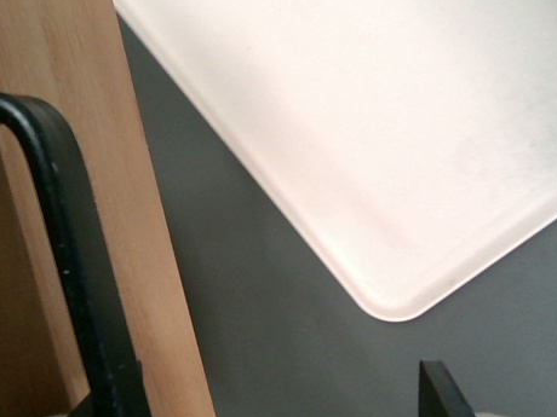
In terms of distance from the camera, does pixel (125, 265) exceed pixel (510, 354)?

no

depth of pixel (384, 276)
(Unit: cm) A rough figure will do.

37

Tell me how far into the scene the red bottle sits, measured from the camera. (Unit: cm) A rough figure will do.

not in frame

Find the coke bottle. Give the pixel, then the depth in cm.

coke bottle not found

